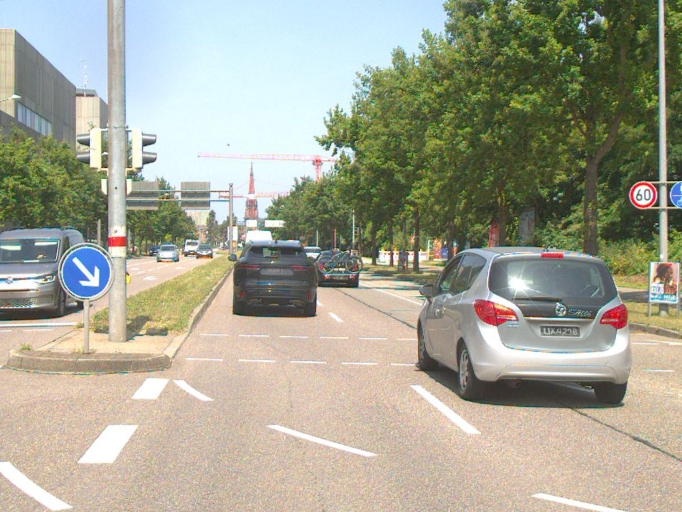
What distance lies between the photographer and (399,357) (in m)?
14.7

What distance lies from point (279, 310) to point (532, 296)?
48.2ft

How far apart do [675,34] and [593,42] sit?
2.00 metres

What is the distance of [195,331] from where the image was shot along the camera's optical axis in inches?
704

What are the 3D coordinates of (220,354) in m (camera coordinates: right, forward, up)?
(-1.68, 14.24, -1.31)

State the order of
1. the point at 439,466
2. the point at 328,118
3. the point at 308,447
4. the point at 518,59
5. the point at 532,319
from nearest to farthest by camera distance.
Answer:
the point at 439,466 → the point at 308,447 → the point at 532,319 → the point at 518,59 → the point at 328,118

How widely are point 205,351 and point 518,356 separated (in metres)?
5.96

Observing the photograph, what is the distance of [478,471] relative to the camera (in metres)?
7.12

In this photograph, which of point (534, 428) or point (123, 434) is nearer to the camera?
point (123, 434)

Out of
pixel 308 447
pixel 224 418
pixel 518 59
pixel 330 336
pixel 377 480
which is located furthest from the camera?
pixel 518 59

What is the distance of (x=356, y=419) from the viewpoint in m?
9.20

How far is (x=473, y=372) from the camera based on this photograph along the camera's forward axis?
1063 centimetres

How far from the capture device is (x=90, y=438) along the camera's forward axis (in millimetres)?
8040

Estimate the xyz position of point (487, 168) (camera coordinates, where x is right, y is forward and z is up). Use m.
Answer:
(5.31, 37.43, 3.02)

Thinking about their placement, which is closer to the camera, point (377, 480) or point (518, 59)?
point (377, 480)

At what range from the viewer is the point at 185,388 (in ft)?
35.8

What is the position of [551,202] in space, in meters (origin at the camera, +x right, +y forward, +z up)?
(12.55, 61.62, 3.04)

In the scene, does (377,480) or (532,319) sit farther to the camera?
(532,319)

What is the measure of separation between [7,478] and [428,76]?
108 ft

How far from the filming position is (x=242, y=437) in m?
8.20

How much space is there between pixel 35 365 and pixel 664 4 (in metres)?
22.2

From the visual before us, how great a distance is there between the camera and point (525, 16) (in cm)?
2677

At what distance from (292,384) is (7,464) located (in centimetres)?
476
